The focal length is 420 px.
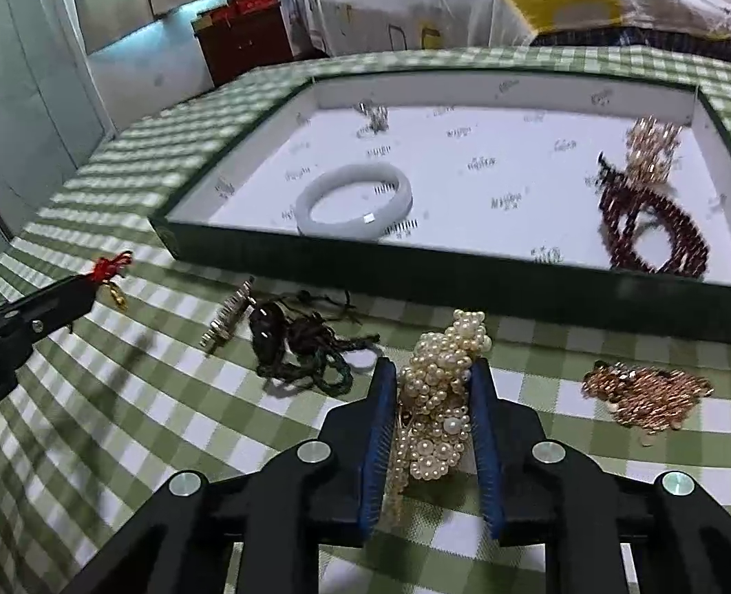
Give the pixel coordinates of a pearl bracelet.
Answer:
(442, 393)

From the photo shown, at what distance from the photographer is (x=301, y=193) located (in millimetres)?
273

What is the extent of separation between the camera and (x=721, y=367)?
0.12 meters

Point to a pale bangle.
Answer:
(354,202)

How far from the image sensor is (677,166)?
0.668 ft

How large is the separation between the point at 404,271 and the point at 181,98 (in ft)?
8.66

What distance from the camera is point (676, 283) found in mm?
117

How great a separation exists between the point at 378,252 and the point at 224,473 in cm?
11.0

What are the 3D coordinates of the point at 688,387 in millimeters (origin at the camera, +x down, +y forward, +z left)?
(37, 121, -118)

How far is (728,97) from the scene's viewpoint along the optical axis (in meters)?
0.24

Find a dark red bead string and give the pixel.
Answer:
[652, 229]

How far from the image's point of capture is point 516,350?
159 millimetres

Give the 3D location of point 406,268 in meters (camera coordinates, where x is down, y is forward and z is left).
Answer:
(-0.011, 0.170, -0.016)

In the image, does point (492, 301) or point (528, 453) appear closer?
point (528, 453)

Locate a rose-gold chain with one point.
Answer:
[645,391]

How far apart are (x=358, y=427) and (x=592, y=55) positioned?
507 millimetres

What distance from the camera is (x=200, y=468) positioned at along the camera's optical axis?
6.22 inches

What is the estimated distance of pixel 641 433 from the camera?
0.12 meters

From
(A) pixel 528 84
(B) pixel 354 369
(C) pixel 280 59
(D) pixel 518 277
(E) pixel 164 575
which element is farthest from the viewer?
(C) pixel 280 59

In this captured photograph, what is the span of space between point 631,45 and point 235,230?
676 mm

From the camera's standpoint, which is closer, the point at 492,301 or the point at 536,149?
the point at 492,301
